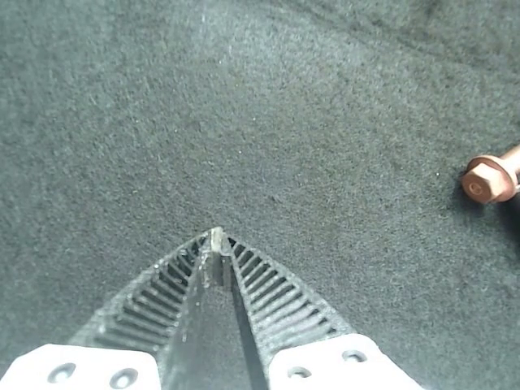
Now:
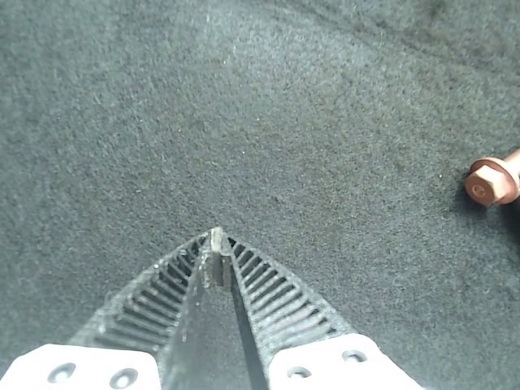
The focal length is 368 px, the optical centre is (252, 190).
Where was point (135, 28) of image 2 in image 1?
[130, 28]
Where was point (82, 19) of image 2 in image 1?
[77, 20]
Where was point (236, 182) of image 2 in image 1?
[233, 182]
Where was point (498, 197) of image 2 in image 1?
[495, 194]
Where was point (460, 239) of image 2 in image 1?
[457, 237]
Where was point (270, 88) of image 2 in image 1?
[266, 88]
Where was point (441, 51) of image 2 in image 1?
[437, 49]
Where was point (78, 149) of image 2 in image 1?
[74, 150]
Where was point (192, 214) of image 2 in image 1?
[189, 214]
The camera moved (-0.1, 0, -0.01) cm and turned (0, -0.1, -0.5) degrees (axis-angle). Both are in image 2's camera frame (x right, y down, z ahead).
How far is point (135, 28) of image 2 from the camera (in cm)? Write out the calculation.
Same point in image 1: (130, 28)
Lens distortion: small
Corrected for the turn = (130, 28) rotated by (0, 0.1, 0.5) degrees = (132, 27)
Shift in x = 132 - 135 = -3 px, too small to triangulate
Estimated depth ≈ 14.0 cm
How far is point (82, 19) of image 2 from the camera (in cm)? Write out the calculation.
Same point in image 1: (77, 20)
Lens distortion: small
Corrected for the turn = (77, 20) rotated by (0, 0.1, 0.5) degrees = (79, 19)
Shift in x = 79 - 82 = -3 px, too small to triangulate
Estimated depth ≈ 13.9 cm
